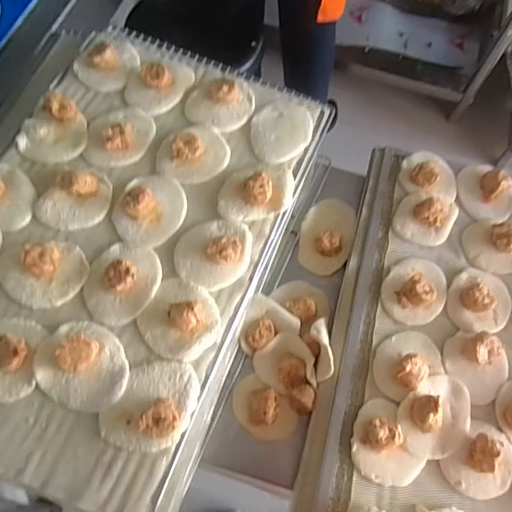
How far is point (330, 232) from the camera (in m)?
0.666
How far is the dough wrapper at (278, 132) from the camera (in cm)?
65.4
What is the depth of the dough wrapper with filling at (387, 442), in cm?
52.8
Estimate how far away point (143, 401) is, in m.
0.471
